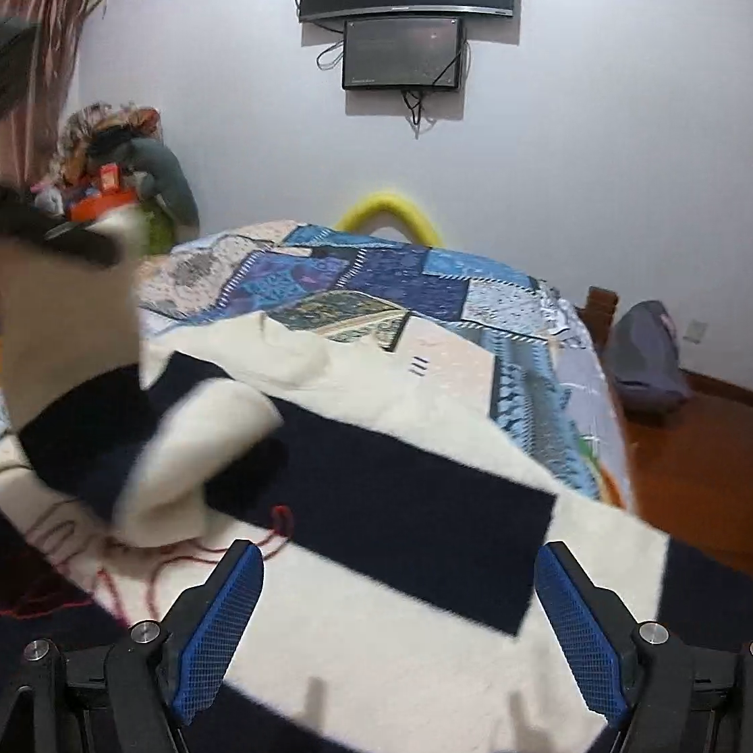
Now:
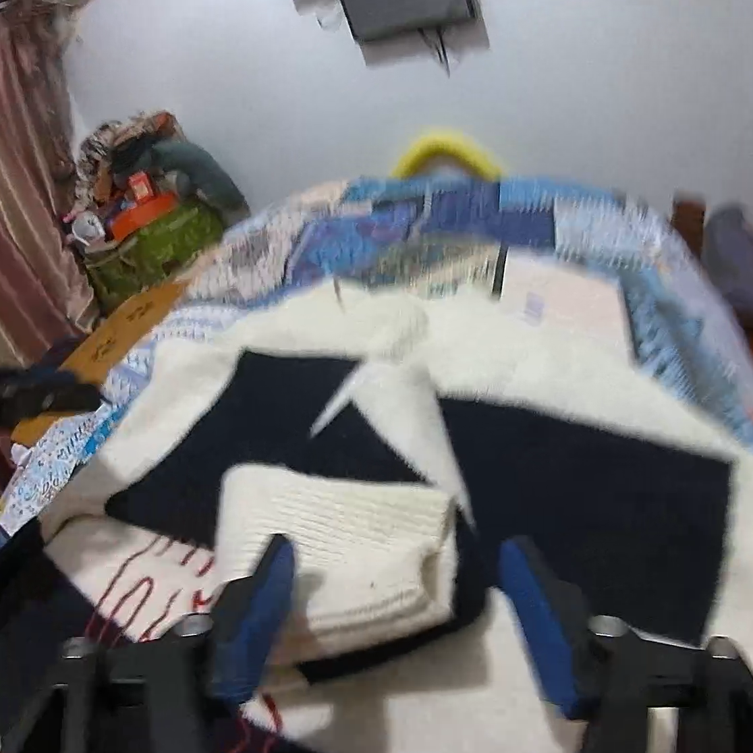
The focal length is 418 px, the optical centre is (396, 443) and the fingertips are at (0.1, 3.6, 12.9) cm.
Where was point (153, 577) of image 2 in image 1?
[76, 521]
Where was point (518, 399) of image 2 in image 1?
[386, 430]
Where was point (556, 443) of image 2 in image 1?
[407, 467]
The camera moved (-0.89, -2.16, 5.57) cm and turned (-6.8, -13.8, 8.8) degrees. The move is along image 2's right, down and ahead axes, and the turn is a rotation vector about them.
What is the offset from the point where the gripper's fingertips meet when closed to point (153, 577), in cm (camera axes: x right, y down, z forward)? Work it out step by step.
In image 1: (76, 521)
Lens distortion: too large to triangulate
Depth by eye ≈ 17.2 cm
Right of the camera ≈ -11.9 cm
Down from the camera ≈ 6.5 cm
From the fingertips = (right, down, depth) − fingertips = (-11.9, 6.5, 17.2) − (0.1, 3.6, 12.9) = (-12.0, 2.9, 4.3) cm
Between the fingers? no
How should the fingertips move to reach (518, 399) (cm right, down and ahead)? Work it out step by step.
In image 1: (386, 430)
Lens distortion: too large to triangulate
Depth by eye ≈ 20.5 cm
Right of the camera ≈ 6.2 cm
Down from the camera ≈ -2.3 cm
From the fingertips = (right, down, depth) − fingertips = (6.2, -2.3, 20.5) − (0.1, 3.6, 12.9) = (6.1, -5.9, 7.6) cm
Between the fingers? no
